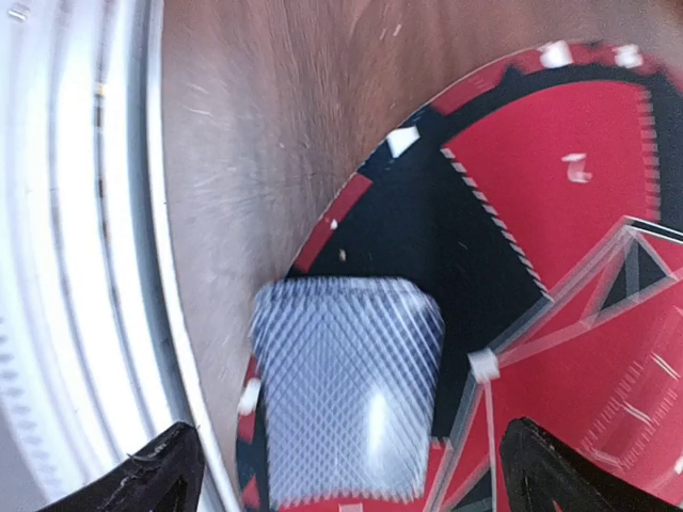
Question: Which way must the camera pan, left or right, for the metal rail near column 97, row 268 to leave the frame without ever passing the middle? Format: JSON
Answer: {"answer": "right"}

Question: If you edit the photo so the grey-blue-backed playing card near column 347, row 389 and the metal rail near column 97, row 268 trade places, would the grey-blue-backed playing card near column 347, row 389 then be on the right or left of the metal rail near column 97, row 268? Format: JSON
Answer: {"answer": "left"}

